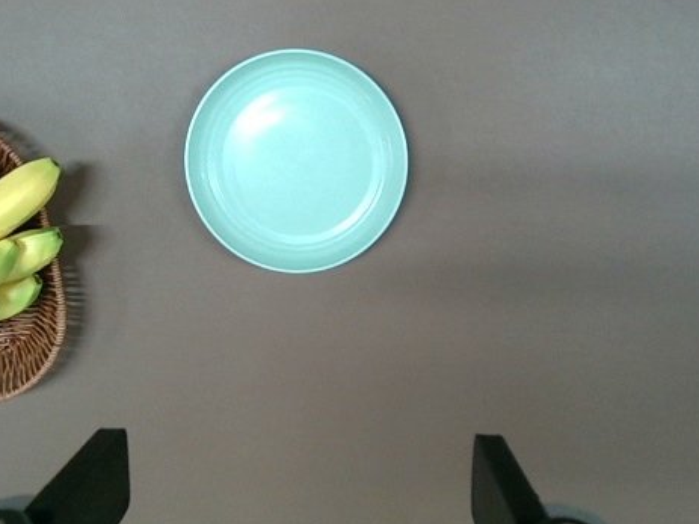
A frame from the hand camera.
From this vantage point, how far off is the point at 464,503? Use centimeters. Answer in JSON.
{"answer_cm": 63.9}
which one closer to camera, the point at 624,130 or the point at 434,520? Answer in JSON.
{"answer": "point at 624,130"}
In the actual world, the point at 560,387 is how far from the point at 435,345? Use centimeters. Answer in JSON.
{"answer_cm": 14.0}
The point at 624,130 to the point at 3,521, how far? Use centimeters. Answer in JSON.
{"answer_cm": 57.0}
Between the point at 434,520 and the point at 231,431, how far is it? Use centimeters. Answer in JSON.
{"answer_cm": 24.1}
